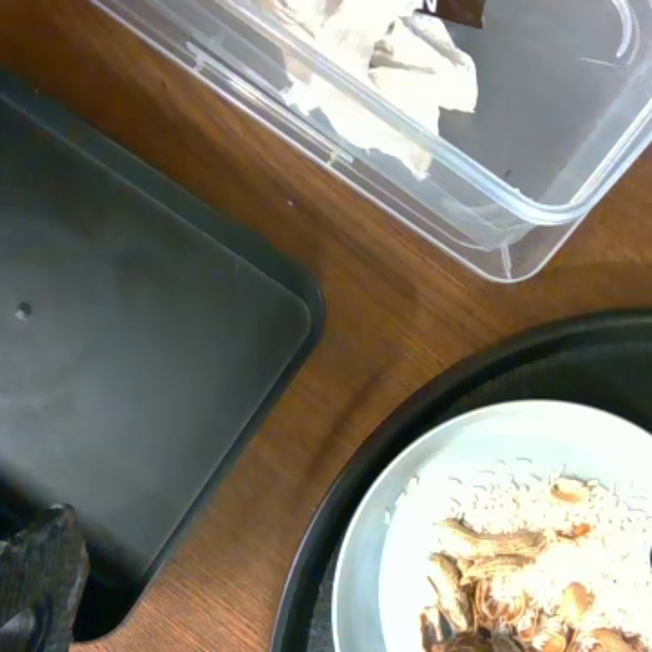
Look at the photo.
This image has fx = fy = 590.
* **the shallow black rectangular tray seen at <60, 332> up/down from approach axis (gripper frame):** 2.3 inches down
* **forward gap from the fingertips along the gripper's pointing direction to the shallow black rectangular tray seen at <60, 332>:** 7.5 inches
